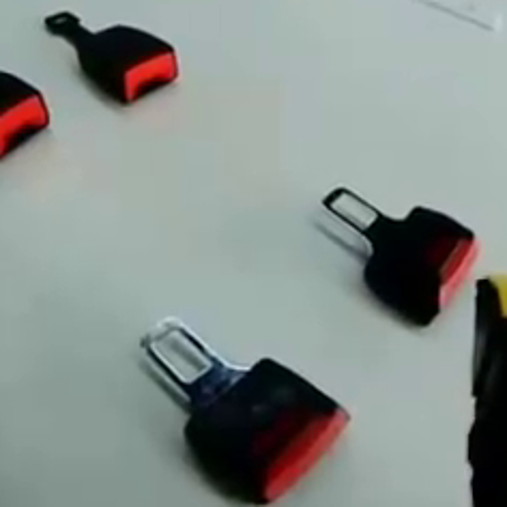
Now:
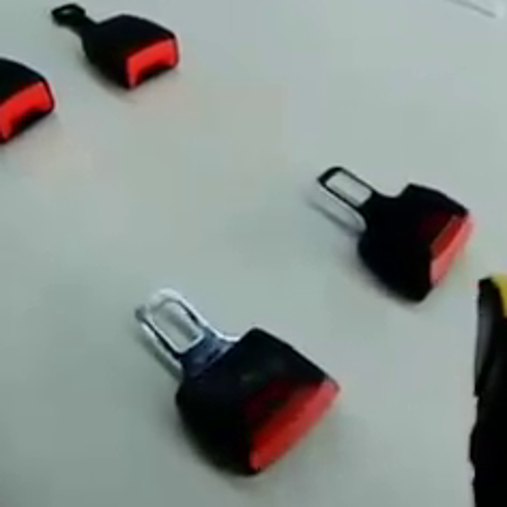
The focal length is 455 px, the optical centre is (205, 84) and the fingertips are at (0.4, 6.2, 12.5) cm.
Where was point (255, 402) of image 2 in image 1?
[267, 434]
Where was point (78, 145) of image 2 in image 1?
[73, 160]
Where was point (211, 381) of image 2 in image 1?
[222, 412]
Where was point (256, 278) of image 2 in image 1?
[262, 301]
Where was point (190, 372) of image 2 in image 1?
[199, 403]
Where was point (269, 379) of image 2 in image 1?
[280, 410]
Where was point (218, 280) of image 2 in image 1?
[223, 303]
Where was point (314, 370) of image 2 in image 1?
[326, 401]
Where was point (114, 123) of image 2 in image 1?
[111, 138]
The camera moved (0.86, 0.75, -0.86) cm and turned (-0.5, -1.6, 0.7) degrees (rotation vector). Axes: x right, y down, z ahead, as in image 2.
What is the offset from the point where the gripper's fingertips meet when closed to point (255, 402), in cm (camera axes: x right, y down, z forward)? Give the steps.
Match in image 1: (267, 434)
Lens distortion: too large to triangulate
Depth by eye: about 13.0 cm
Right of the camera: about 1.7 cm
Down from the camera: about 11.2 cm
From the fingertips = (right, down, depth) - fingertips = (1.7, 11.2, 13.0) - (0.4, 6.2, 12.5) = (1.3, 5.0, 0.5) cm
Between the fingers? no
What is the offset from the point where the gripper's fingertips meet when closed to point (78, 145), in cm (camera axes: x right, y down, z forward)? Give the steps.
Match in image 1: (73, 160)
Lens distortion: too large to triangulate
Depth by eye: about 27.9 cm
Right of the camera: about -8.1 cm
Down from the camera: about 3.9 cm
From the fingertips = (right, down, depth) - fingertips = (-8.1, 3.9, 27.9) - (0.4, 6.2, 12.5) = (-8.5, -2.3, 15.4) cm
Between the fingers? no
